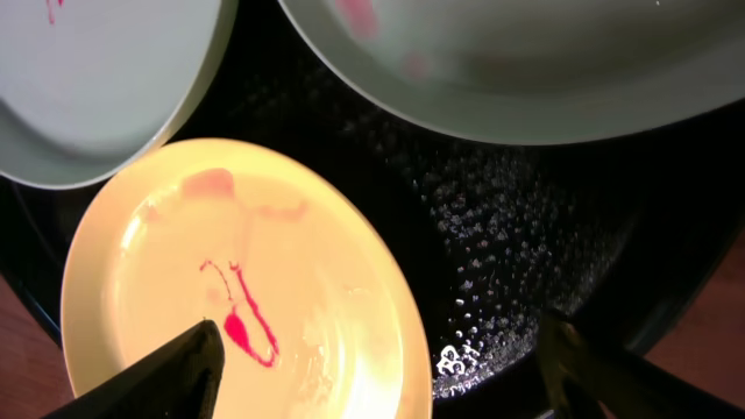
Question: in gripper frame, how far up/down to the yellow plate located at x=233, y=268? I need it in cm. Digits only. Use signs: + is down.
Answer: 2.5

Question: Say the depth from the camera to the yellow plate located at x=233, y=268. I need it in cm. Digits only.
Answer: 17.2

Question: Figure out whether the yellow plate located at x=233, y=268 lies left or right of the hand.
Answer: left

